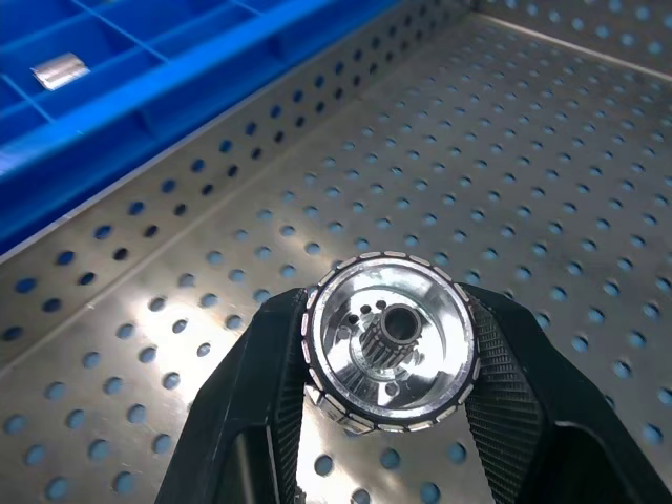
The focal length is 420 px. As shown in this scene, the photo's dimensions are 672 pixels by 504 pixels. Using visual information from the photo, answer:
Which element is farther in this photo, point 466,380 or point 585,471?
point 466,380

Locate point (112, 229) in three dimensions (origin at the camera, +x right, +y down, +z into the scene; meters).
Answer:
(-0.088, -0.009, 0.167)

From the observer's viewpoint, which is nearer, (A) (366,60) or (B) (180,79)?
(B) (180,79)

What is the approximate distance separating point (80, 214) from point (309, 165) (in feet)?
0.368

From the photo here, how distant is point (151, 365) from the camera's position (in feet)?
0.532

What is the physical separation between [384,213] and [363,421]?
5.58 inches

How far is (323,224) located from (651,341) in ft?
0.483

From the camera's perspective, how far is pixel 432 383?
80mm

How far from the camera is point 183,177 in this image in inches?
7.11

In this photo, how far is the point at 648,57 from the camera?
0.260 m

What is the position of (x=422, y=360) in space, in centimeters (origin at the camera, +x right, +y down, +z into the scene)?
(1.8, 2.2, 8.3)

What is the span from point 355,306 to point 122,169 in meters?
0.134

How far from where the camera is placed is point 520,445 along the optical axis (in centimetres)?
6.4

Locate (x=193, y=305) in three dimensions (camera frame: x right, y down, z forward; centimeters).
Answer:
(-5.9, 2.3, 17.7)

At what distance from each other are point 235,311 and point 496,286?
114mm

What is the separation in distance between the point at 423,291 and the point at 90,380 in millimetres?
139

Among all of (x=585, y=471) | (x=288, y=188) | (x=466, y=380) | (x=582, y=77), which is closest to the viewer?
(x=585, y=471)

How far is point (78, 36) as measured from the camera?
0.769 ft

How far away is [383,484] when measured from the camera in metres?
0.138

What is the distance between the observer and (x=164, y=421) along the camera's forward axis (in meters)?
0.150

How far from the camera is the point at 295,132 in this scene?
0.224 metres

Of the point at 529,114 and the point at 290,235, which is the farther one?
the point at 529,114

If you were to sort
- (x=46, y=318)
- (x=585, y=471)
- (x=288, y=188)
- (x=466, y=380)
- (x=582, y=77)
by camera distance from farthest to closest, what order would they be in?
(x=582, y=77), (x=288, y=188), (x=46, y=318), (x=466, y=380), (x=585, y=471)
